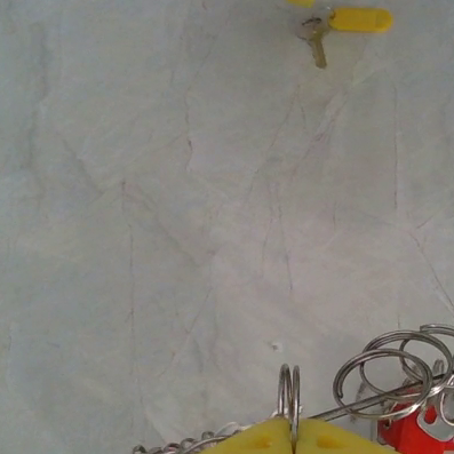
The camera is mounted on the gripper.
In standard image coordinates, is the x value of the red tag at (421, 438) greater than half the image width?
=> yes
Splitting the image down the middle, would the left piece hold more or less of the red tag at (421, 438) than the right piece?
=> less
